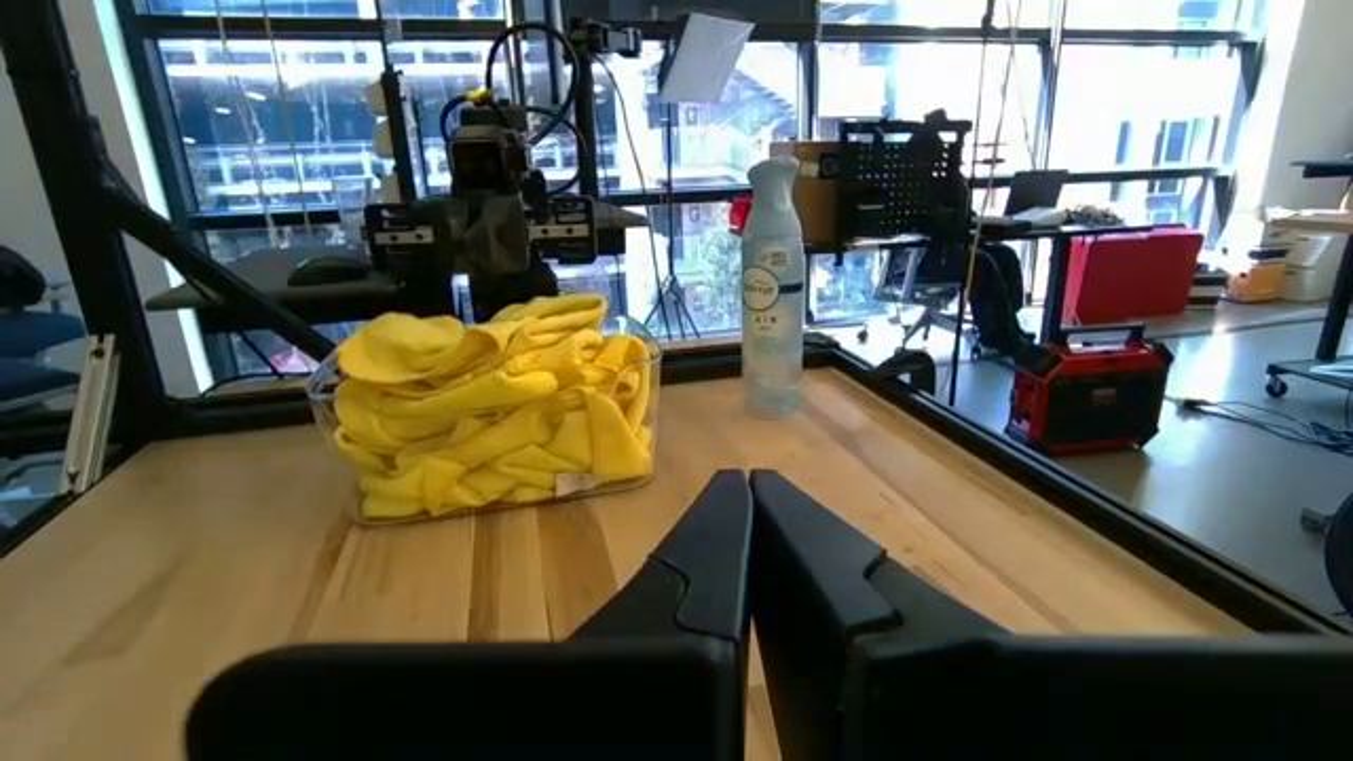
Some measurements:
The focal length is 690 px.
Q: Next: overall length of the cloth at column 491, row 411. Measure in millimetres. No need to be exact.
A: 230 mm
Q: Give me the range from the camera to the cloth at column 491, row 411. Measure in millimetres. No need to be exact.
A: 482 mm
